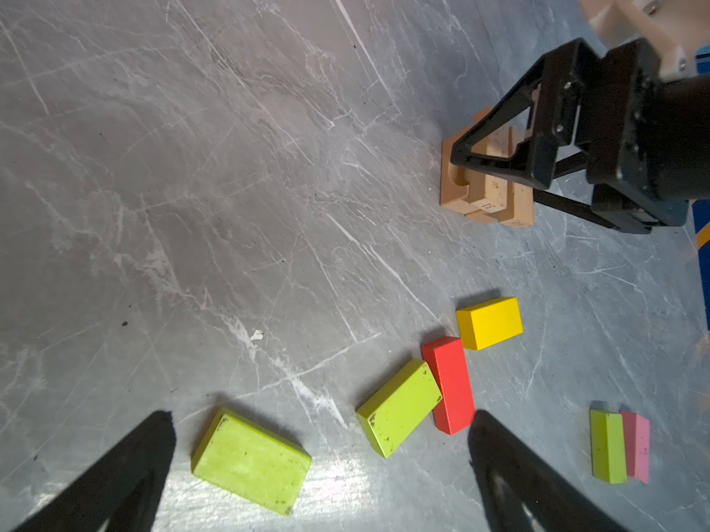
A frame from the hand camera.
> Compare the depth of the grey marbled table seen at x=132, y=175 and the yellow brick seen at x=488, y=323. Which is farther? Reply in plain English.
I think the yellow brick.
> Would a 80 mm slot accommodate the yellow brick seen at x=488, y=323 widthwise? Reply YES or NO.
YES.
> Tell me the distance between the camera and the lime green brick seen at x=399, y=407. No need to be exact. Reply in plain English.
Estimated at 208 mm.
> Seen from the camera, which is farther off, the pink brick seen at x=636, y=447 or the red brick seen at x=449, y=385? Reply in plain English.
the pink brick
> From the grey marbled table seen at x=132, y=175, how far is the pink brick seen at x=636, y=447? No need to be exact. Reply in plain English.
Roughly 518 mm in a straight line.
